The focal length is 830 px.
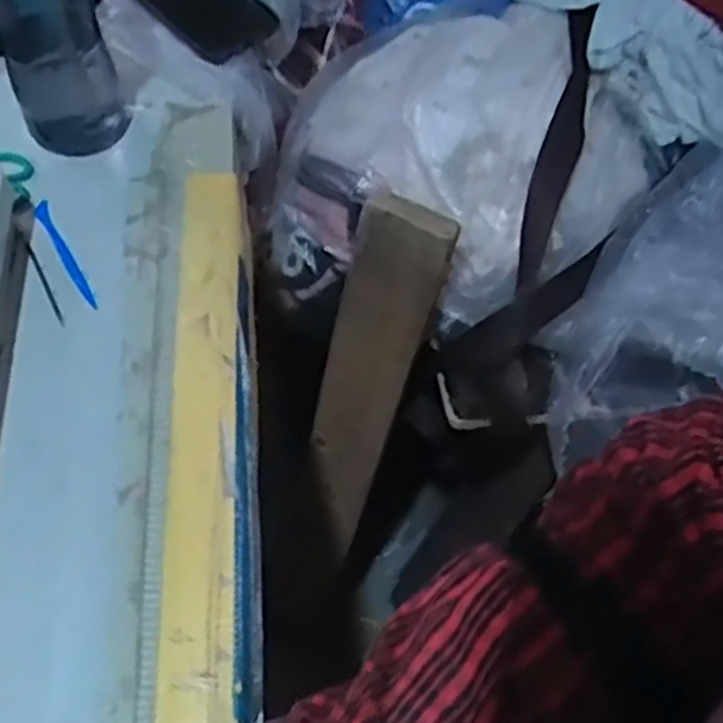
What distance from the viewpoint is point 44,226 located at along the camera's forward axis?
1.908 ft

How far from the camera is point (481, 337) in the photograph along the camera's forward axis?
0.712 meters

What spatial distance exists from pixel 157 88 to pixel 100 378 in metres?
0.272

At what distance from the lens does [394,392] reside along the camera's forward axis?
0.722 metres

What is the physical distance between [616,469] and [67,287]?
387 mm

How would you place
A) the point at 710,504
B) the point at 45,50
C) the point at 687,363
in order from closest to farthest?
the point at 710,504
the point at 45,50
the point at 687,363

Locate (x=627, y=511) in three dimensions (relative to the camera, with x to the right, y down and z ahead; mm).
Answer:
(105, 59, 326)

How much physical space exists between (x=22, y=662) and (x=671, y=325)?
51.3cm

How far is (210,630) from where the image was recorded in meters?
0.440

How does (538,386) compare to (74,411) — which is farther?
(538,386)

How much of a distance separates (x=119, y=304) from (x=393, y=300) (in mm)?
232

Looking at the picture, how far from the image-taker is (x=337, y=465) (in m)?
0.831

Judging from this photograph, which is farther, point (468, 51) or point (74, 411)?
point (468, 51)

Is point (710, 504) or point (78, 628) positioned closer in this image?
point (710, 504)

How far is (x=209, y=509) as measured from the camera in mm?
474

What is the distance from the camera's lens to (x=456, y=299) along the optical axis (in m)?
0.706

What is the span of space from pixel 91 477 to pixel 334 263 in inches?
12.31

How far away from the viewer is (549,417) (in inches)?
27.44

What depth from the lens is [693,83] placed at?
2.336 ft

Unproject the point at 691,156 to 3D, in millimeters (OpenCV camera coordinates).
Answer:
(273, -169, 698)

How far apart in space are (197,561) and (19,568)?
97 millimetres

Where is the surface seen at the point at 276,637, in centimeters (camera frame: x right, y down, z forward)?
(-11.6, 38.0, 112.5)

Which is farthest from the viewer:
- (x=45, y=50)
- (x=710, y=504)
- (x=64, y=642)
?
(x=45, y=50)
